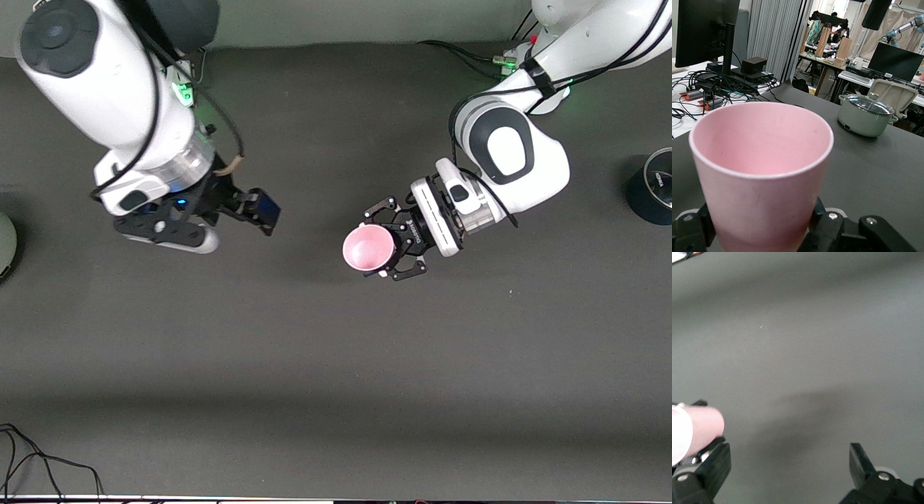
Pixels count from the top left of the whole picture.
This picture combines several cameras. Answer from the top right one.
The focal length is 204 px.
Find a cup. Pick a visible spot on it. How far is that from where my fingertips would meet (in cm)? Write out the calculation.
Where the fingertips would meet: pixel (765, 205), depth ≈ 16.4 cm
Cup: pixel (760, 168), depth ≈ 14.8 cm
Ahead = object depth − fingertip depth = 14.8 − 16.4 = -1.6 cm
Right of the fingertips ≈ -0.2 cm
Down from the fingertips ≈ -3.3 cm
Straight-line distance = √(ahead² + right² + down²) = √((-1.6)² + (-0.2)² + (-3.3)²) = 3.7 cm
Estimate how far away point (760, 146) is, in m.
0.141
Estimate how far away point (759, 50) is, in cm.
252.1
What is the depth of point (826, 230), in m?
0.100
